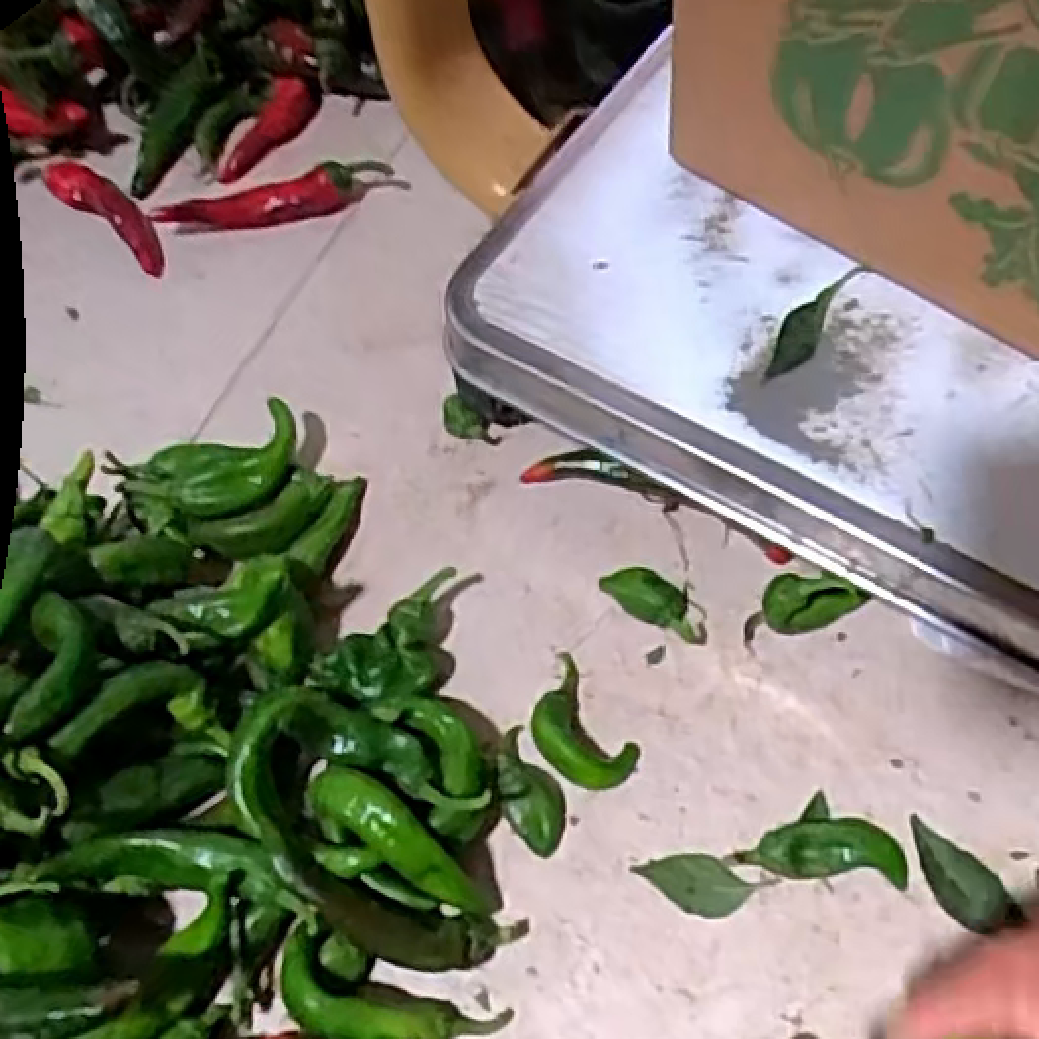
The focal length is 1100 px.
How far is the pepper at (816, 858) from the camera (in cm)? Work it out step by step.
Endpoints: (745, 854), (907, 868)
Real size ~ 6.3 cm
Size in pixels = sqrt((907 - 745)**2 + (868 - 854)**2) = 163 px
Depth = focal length * real size / size in pixels = 1100 * 6.3 / 163 = 42.5 cm
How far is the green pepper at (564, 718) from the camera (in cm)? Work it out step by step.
Endpoints: (559, 654), (639, 762)
Real size ~ 5.5 cm
Size in pixels = sqrt((639 - 559)**2 + (762 - 654)**2) = 134 px
Depth = focal length * real size / size in pixels = 1100 * 5.5 / 134 = 45.1 cm
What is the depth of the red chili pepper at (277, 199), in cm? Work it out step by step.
Endpoints: (162, 224), (385, 165)
Real size ~ 12.7 cm
Size in pixels = sqrt((385 - 162)**2 + (224 - 165)**2) = 231 px
Depth = focal length * real size / size in pixels = 1100 * 12.7 / 231 = 60.5 cm
